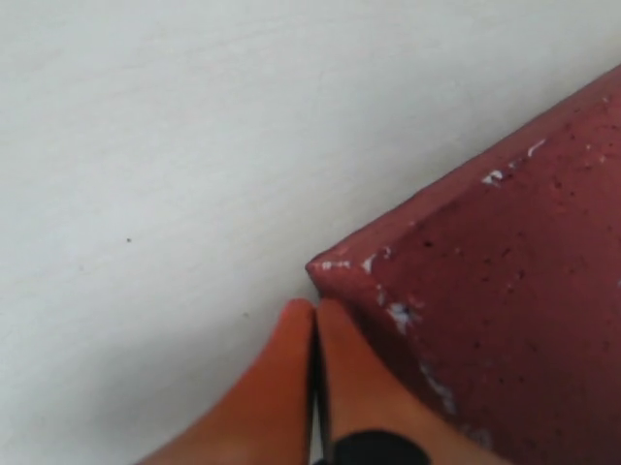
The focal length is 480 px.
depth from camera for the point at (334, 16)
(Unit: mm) 165 millimetres.
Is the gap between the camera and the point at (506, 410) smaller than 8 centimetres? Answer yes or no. No.
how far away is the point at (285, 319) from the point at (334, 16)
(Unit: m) 0.110 metres.
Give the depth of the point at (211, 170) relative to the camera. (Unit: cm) 14.5 centimetres.
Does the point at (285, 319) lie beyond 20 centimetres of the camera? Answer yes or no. No.
